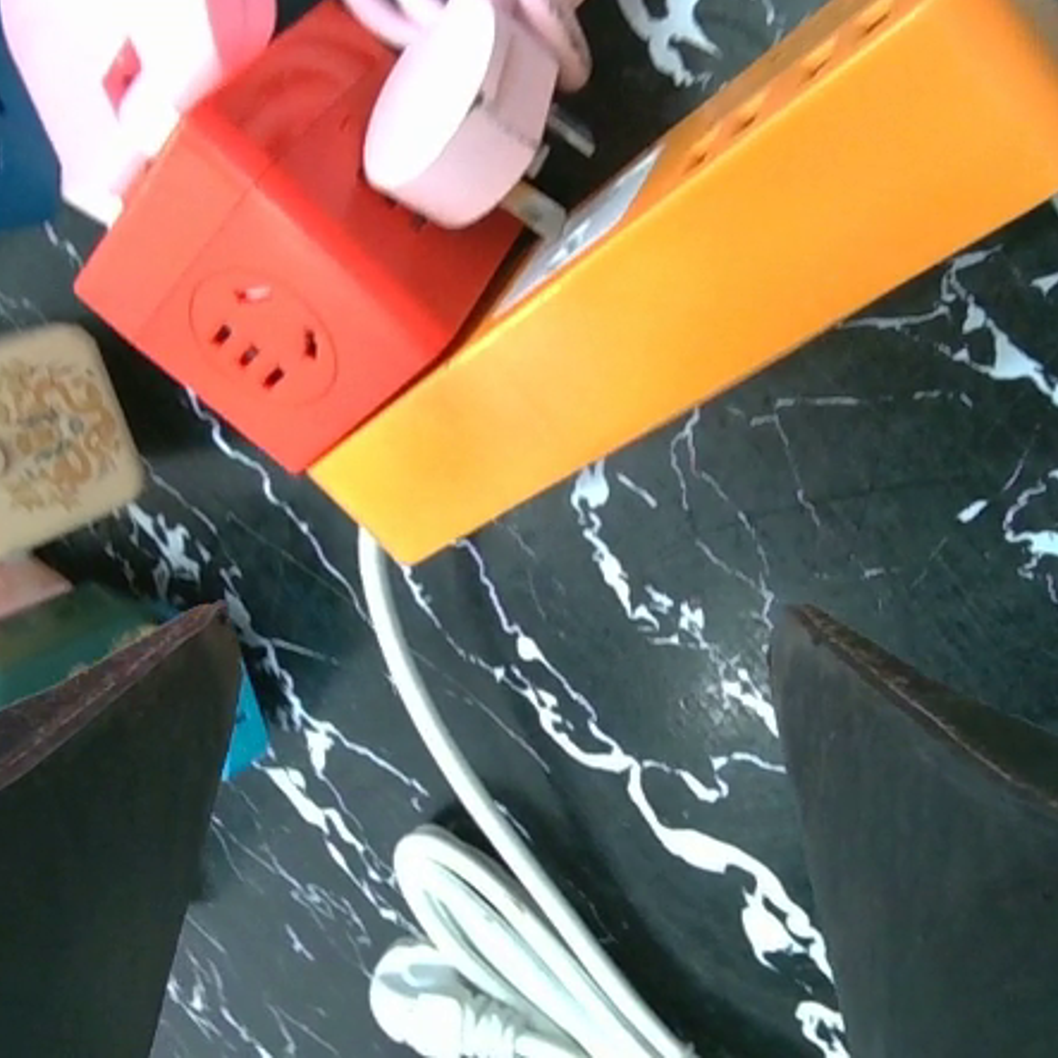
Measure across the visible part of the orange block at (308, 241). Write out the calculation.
Real span ≈ 5.8 cm
Edge pixels: (179, 125), (435, 355)
Span in pixels = √((435 - 179)² + (355 - 125)²) = 344 px
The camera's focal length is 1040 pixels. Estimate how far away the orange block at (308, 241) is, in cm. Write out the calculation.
Depth = focal length × real span / span in pixels = 1040 × 5.8 / 344 = 17.5 cm
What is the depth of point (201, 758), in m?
0.132
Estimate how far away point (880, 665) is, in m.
0.117
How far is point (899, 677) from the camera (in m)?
0.114
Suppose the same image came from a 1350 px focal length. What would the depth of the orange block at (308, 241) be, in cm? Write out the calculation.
Depth = focal length × real span / span in pixels = 1350 × 5.8 / 344 = 22.8 cm
